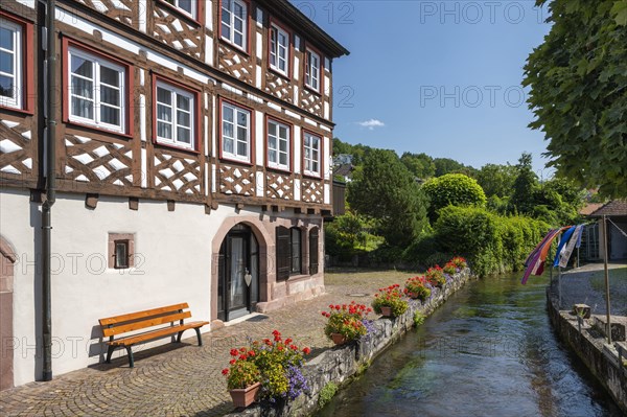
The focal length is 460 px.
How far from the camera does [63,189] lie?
8023 millimetres

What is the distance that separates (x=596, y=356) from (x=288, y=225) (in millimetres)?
9359

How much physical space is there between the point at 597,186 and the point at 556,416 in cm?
403

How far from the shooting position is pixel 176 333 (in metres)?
10.1

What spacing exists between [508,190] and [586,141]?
225 ft

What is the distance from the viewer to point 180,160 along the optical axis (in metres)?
10.7

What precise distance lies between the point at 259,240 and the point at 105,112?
21.0 ft

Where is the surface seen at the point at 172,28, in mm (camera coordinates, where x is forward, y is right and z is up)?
(10555, -3260, 4169)

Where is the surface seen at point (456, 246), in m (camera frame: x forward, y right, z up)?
(28.59, 8.96, -2.36)

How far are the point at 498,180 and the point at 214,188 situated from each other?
6757cm

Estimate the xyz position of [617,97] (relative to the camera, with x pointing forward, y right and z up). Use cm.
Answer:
(524, 349, 128)

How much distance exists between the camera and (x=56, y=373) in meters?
7.88

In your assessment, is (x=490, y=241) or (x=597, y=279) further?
(x=490, y=241)

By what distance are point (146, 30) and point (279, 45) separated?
5904 mm

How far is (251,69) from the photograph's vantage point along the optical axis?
44.0 ft

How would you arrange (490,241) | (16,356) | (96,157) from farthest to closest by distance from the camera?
(490,241), (96,157), (16,356)

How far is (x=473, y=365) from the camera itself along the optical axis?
1007cm

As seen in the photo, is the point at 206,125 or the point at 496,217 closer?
the point at 206,125

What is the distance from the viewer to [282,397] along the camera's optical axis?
20.9ft

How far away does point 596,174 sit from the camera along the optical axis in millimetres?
5328

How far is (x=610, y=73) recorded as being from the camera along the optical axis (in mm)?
4797

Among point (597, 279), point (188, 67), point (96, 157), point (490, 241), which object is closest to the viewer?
point (96, 157)

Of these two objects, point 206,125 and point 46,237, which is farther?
point 206,125
